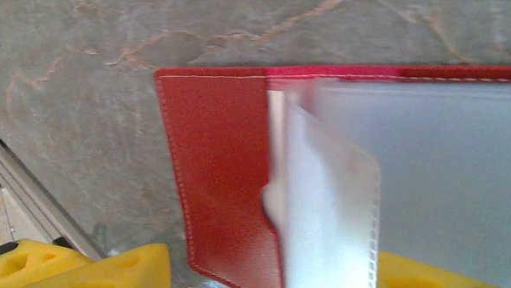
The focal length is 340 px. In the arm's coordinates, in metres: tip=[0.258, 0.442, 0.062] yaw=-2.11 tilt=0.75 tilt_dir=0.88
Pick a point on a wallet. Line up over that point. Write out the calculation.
Wallet: at (213, 108)
Where the gripper would land: (323, 198)
Offset right in the picture ~ -0.047 m
Offset up in the picture ~ 0.026 m
Picture right, in the arm's axes = (cos(yaw), sin(yaw)) = (cos(-2.11), sin(-2.11)) = (-0.513, -0.858)
Picture up, in the arm's axes = (-sin(yaw), cos(yaw)) = (0.858, -0.513)
Move = offset right * picture right + offset up * picture up = -0.047 * (-0.513, -0.858) + 0.026 * (0.858, -0.513) = (0.046, 0.027) m
New position = tip + move = (0.258, 0.442) + (0.046, 0.027) = (0.304, 0.469) m
Length of the move = sqrt(0.046**2 + 0.027**2) = 0.053 m
Lined up before the move (within 0.02 m)? 0.053 >= 0.02, so no
